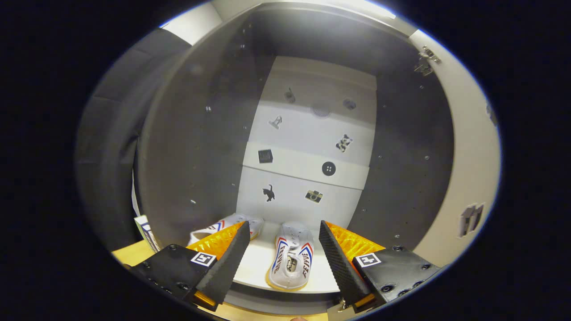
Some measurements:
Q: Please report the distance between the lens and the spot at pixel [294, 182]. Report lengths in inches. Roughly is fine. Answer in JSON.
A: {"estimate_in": 14}
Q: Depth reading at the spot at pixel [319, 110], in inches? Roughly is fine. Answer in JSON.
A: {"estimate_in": 14}
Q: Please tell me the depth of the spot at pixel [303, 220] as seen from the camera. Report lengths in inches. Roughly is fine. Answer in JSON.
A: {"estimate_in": 15}
